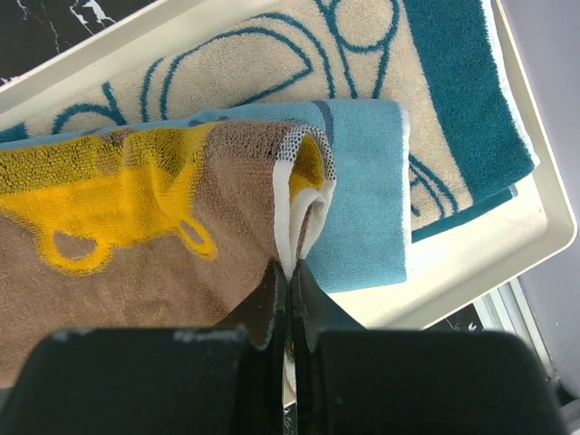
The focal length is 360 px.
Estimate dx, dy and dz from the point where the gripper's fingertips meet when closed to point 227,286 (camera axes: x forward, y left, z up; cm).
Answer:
(2.6, 3.1, -1.3)

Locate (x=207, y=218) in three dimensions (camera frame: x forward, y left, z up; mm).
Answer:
(160, 39, 1)

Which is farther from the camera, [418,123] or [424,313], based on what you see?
[424,313]

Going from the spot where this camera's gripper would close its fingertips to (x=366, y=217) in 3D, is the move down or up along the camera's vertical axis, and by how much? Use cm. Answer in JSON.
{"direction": "up", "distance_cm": 2.2}

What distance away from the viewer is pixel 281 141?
120 millimetres

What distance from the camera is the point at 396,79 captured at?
0.241m

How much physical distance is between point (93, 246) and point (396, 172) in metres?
0.188

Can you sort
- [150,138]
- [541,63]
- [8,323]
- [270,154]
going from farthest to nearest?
[541,63] → [8,323] → [150,138] → [270,154]

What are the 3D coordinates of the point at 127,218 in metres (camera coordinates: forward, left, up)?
(0.193, 0.091, 0.001)

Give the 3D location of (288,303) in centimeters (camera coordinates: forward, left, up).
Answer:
(9.8, 0.1, -2.2)

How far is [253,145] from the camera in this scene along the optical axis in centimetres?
12.7

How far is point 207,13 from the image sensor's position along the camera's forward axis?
23.0cm

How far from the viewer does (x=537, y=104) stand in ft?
0.825

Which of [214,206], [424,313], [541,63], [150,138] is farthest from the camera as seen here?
[424,313]

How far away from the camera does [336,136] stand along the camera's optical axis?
0.221m

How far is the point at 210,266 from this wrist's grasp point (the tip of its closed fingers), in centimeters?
5.1

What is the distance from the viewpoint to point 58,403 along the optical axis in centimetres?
3.0

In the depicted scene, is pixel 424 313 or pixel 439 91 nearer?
pixel 439 91

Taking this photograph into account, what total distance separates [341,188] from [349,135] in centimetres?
3.4

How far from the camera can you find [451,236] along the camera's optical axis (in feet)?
0.947

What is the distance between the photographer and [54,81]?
22.8cm

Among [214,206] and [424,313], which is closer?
[214,206]

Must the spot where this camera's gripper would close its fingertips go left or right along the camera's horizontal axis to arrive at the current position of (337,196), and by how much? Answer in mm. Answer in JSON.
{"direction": "right", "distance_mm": 30}

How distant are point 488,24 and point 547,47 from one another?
0.129 ft

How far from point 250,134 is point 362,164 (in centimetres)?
11.2

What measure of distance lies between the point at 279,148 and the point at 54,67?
0.190 meters

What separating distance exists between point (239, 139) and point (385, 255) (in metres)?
0.142
